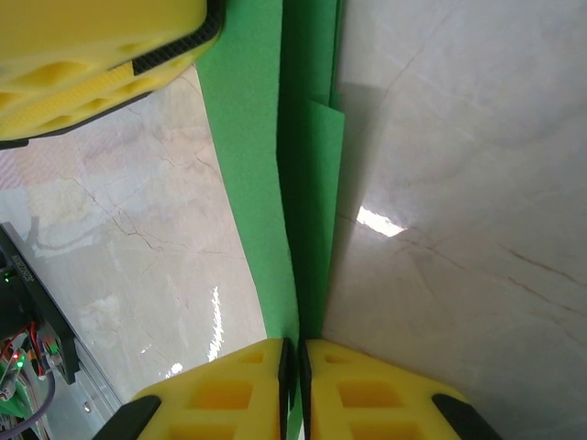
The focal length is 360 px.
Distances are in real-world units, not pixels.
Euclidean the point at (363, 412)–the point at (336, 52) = 0.062 meters
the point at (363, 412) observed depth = 0.059 meters
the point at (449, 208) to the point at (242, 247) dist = 0.058 meters
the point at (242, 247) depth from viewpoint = 0.101 meters
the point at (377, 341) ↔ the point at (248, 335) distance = 0.048 meters
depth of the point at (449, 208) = 0.059 meters
